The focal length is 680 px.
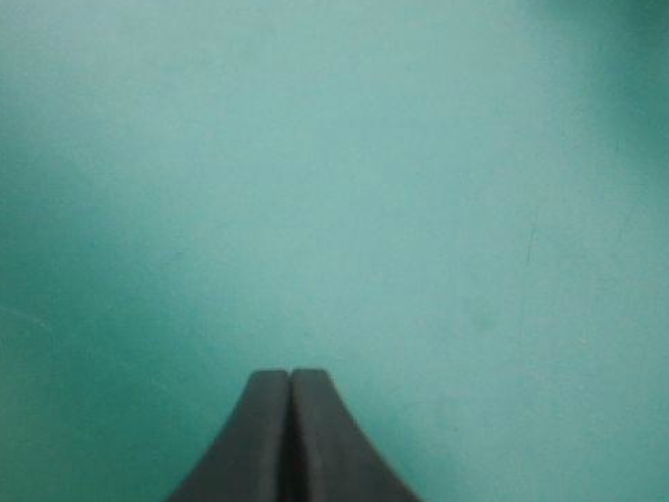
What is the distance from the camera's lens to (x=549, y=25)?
0.385 meters

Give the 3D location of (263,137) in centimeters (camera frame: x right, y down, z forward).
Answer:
(-3.9, -6.3, 37.8)

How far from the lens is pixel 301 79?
386mm

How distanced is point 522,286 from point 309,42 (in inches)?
7.10

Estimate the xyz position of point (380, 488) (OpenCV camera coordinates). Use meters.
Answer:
(0.005, 0.027, 0.080)

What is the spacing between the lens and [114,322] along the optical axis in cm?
35.5

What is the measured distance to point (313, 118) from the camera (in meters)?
0.379

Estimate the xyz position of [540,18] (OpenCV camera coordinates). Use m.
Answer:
(0.113, -0.129, 0.387)

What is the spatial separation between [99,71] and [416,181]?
0.197 m

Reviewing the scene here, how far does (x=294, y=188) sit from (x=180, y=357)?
0.352 feet

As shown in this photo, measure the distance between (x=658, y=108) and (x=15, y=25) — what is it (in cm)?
36.8

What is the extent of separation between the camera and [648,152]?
0.363 m

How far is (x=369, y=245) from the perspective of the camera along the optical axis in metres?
0.358

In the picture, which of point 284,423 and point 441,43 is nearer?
point 284,423

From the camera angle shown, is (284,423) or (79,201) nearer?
(284,423)

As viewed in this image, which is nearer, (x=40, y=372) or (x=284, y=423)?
(x=284, y=423)

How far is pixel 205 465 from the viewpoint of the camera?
0.084 m

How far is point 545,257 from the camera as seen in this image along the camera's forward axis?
35.1 cm

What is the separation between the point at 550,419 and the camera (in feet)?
1.084

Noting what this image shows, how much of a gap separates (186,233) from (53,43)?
0.492 ft

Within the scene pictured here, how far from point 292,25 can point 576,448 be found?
26.8 centimetres
